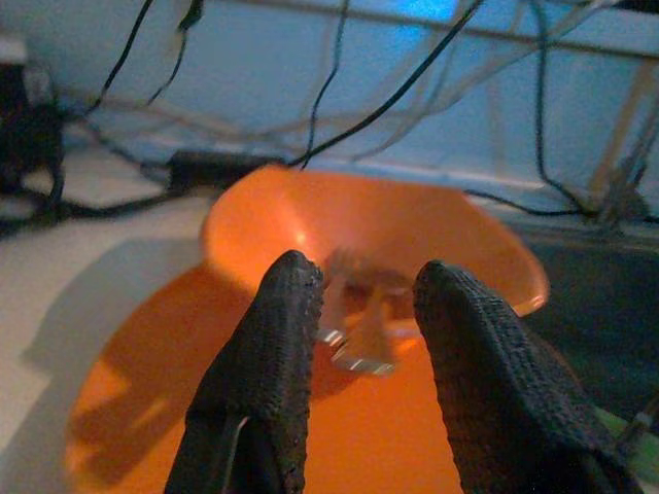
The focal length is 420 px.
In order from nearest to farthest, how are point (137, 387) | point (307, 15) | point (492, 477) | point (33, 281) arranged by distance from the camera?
point (492, 477) → point (137, 387) → point (33, 281) → point (307, 15)

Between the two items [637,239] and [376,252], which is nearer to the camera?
[376,252]

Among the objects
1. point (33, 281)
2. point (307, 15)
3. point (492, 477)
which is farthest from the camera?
point (307, 15)

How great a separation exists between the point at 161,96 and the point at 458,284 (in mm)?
492

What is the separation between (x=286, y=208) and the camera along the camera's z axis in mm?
302

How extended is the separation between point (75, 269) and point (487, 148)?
0.453 m

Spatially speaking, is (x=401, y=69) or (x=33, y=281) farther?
(x=401, y=69)

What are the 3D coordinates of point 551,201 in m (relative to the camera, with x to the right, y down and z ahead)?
(0.280, -0.061, 0.526)

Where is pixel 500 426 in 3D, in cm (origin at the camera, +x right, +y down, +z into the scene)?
(2.5, 2.6, 6.0)

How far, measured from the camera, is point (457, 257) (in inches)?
10.83

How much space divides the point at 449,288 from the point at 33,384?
0.697 feet

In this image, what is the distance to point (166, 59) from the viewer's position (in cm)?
46.1

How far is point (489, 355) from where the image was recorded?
6.6 cm

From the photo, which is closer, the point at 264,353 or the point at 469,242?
the point at 264,353

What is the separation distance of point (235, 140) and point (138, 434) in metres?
0.394

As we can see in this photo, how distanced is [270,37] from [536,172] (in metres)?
0.364

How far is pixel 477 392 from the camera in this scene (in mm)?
66

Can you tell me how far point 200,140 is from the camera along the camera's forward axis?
499mm

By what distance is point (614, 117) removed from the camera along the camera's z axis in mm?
494

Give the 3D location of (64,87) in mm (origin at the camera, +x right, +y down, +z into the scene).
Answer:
(-309, -186, 475)

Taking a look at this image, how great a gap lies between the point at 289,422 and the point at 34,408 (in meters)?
0.187

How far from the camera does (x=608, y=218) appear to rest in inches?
19.30

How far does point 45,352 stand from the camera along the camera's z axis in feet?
0.721
